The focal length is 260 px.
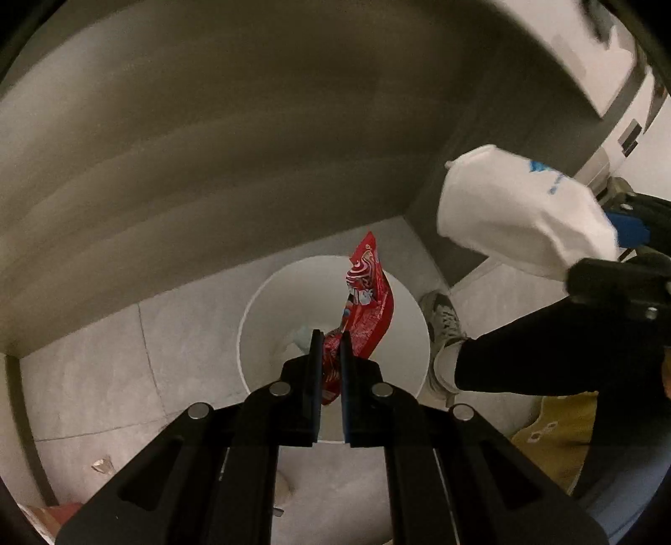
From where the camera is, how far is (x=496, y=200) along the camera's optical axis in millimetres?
81

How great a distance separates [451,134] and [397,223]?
318 millimetres

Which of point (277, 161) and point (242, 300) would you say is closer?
point (277, 161)

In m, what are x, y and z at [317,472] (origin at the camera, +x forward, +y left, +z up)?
(0.429, 0.032, -0.402)

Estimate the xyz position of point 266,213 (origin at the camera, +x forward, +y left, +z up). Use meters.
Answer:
(0.481, 0.127, 0.128)

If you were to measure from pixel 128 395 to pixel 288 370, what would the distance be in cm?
59.7

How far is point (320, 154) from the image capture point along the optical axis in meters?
0.404

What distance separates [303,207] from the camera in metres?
0.517

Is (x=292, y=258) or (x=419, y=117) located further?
(x=292, y=258)

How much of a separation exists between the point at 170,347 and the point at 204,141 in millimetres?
440

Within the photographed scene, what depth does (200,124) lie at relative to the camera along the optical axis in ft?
0.827

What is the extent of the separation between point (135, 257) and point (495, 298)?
36.17 inches

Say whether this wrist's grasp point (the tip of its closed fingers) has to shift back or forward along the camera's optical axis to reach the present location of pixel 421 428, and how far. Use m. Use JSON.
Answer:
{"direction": "back", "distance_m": 0.070}

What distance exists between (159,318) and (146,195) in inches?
12.90

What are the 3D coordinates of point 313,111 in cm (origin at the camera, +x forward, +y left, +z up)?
(31.6, 2.8, 24.1)

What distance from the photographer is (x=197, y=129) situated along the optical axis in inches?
10.13

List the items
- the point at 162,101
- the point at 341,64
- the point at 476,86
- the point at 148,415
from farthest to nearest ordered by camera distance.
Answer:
the point at 148,415 → the point at 476,86 → the point at 341,64 → the point at 162,101

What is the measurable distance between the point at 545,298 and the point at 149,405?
1260 millimetres

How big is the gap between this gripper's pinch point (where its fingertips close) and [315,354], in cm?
3.0

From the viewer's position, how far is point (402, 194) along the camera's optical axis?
2.091 feet

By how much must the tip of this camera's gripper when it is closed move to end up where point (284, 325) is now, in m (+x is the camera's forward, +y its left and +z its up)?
(0.337, 0.089, -0.050)

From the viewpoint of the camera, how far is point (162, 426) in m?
0.404

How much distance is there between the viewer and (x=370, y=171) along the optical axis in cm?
50.2

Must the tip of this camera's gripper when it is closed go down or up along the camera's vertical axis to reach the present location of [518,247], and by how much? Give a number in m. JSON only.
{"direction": "up", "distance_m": 0.047}

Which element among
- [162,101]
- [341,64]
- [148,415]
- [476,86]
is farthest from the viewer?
[148,415]

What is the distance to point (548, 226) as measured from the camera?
6.9 cm
